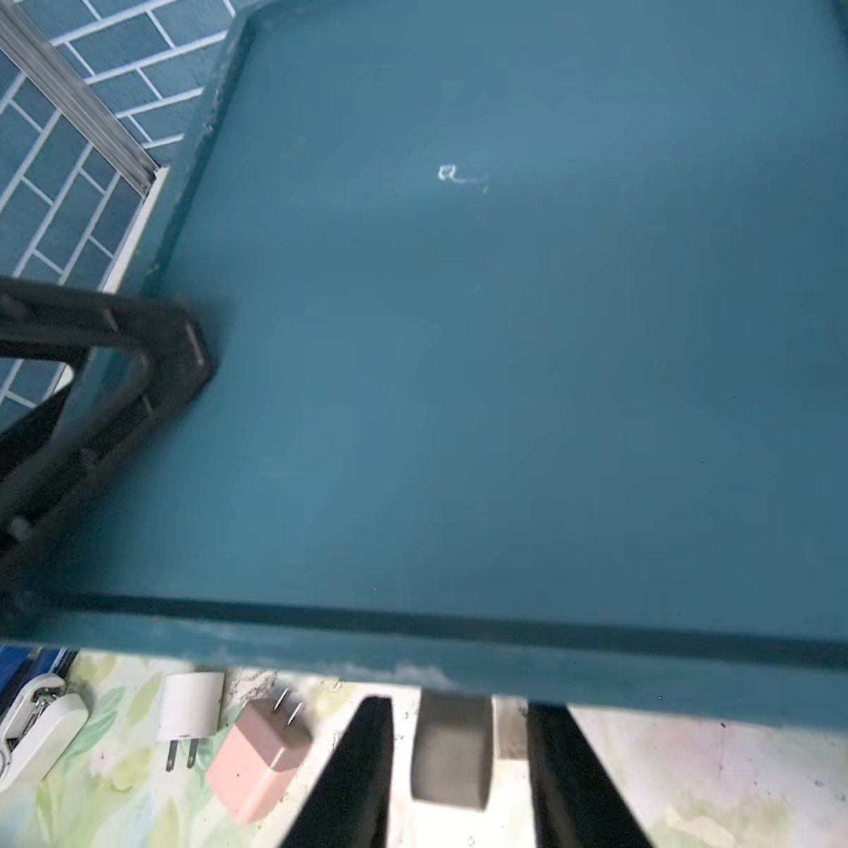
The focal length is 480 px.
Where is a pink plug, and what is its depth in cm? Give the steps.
Location: (256, 760)
Opposite edges: (229, 734), (294, 773)
Apparent size = sqrt((294 - 229)**2 + (773 - 734)**2) = 76 px
Physical size ~ 4.3 cm
Distance = focal length * physical size / apparent size = 480 * 4.3 / 76 = 27.2 cm
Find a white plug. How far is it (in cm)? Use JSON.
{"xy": [190, 709], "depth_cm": 29.0}
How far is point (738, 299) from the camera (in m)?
0.078
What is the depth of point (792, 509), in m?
0.064
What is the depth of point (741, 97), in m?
0.094
